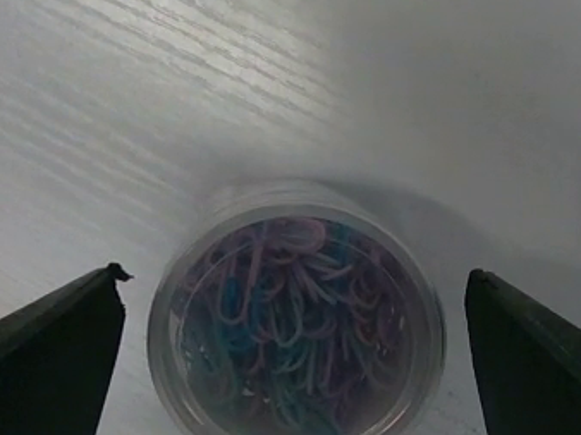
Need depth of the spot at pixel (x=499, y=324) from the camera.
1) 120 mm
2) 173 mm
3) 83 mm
1
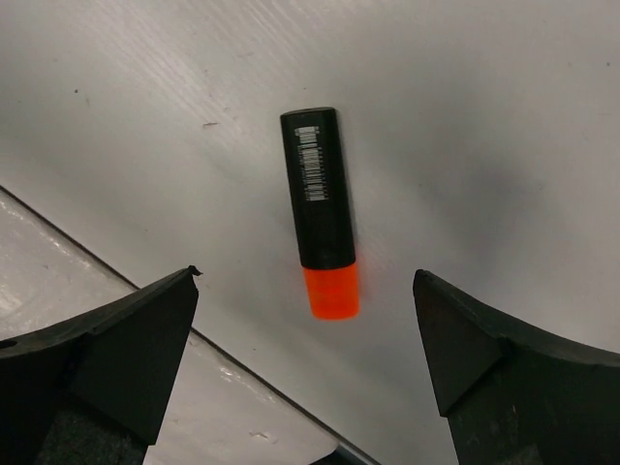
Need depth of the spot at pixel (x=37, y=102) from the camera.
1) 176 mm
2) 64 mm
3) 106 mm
1
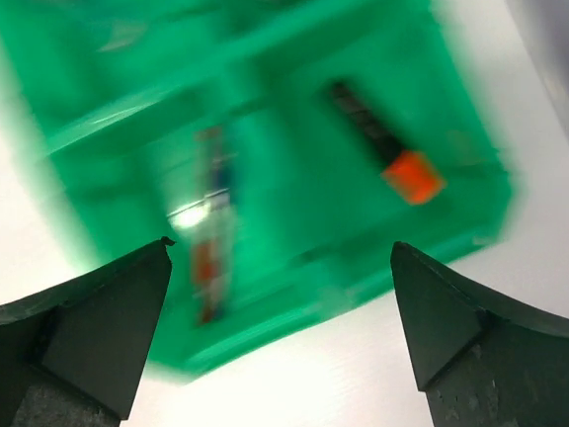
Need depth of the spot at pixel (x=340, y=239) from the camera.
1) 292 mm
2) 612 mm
1
